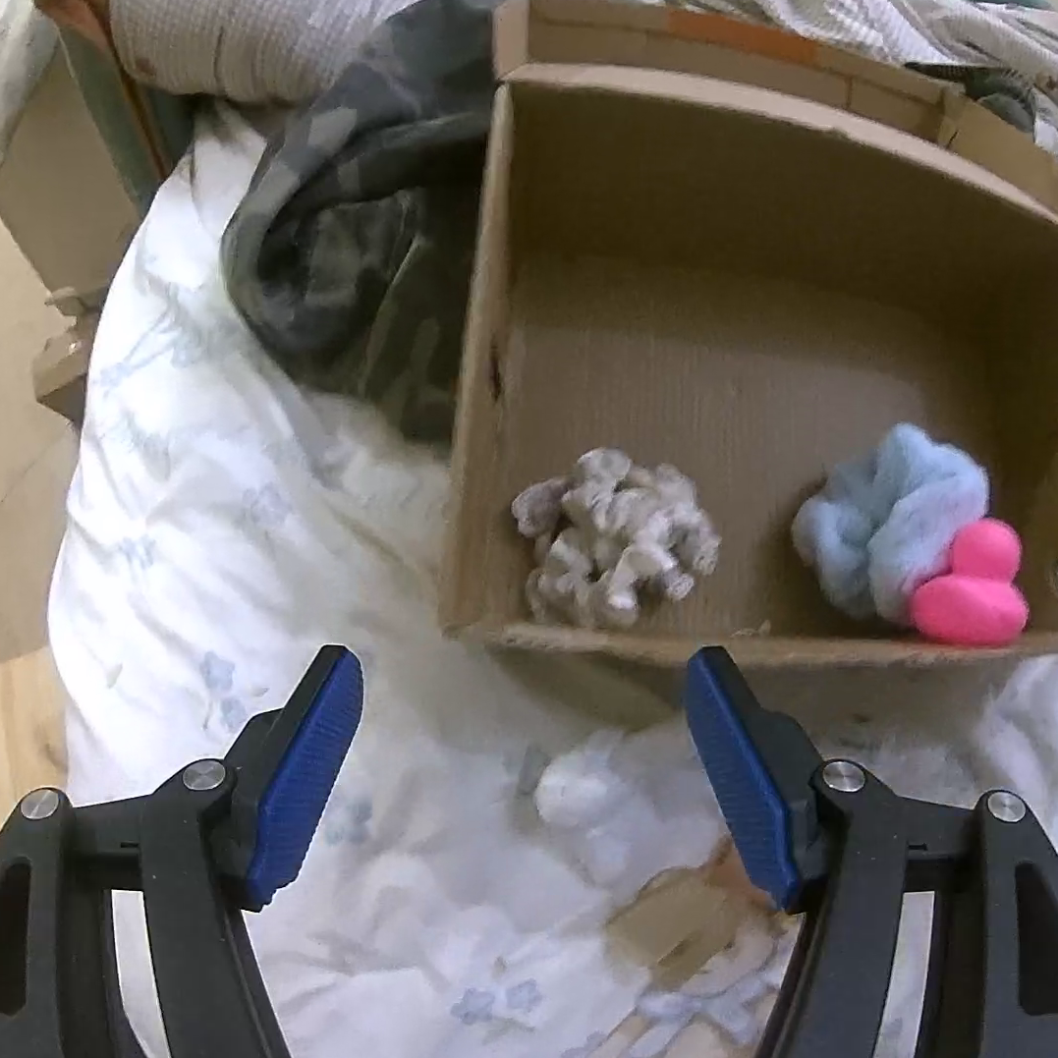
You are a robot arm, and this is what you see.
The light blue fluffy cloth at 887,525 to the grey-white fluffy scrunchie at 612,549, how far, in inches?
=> Close to 4.1in.
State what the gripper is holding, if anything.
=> Nothing; it is open and empty
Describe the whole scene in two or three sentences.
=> A gripper with two blue-padded fingers is held open over white bedding with a faint blue floral print. In front of it is an open cardboard box containing a crumpled grey-white item, a fluffy light blue item and a bright pink rounded object. Dark patterned fabric and other textiles lie around the box.
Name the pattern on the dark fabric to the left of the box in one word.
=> Camouflage
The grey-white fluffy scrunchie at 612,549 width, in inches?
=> The grey-white fluffy scrunchie at 612,549: about 2.9in.
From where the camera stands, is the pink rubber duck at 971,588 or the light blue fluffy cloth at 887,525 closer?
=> The pink rubber duck is in front.
